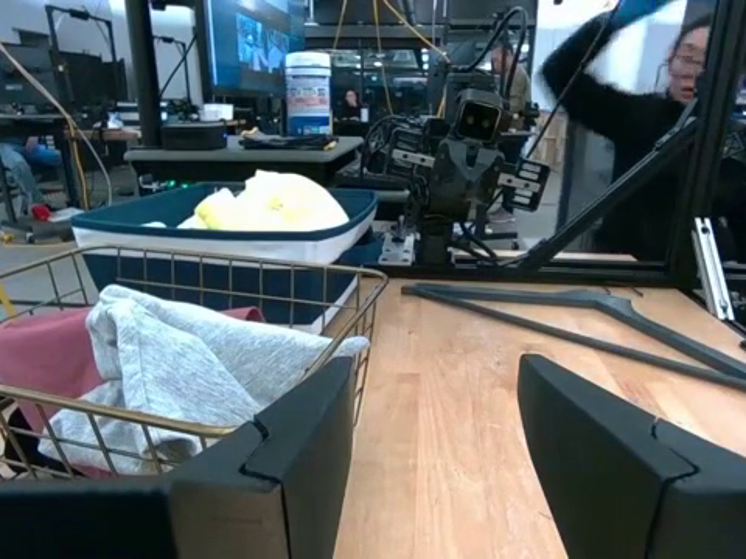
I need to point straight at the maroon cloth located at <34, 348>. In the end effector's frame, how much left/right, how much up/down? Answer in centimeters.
left by 23.6 centimeters, down by 9.1 centimeters

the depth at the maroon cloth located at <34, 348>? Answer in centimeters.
31.9 centimeters

